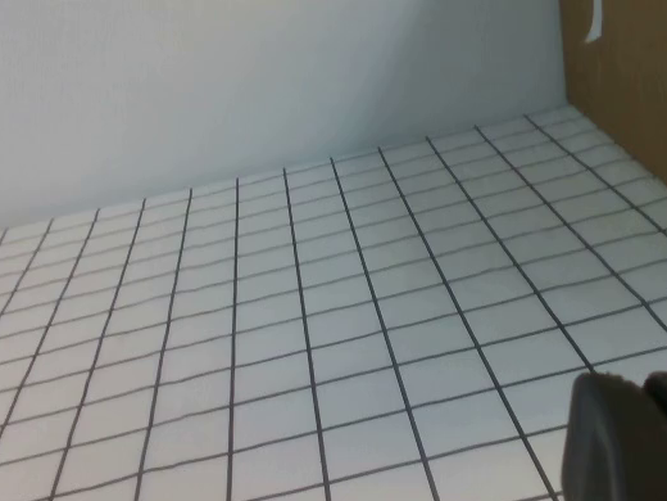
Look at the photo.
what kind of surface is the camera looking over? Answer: it's a flat white surface marked with a grid of dark lines.
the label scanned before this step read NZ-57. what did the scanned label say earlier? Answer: NZ-57
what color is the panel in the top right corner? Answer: brown or tan
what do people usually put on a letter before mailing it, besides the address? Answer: a postage stamp
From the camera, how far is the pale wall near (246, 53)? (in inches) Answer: 27.2 in
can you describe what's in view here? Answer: a white surface with a dark grid fills most of the view, and there's nothing sitting on it. a plain pale wall runs along the back, with a brownish panel at the right. part of something dark, probably the gripper, pokes in at the bottom right corner.
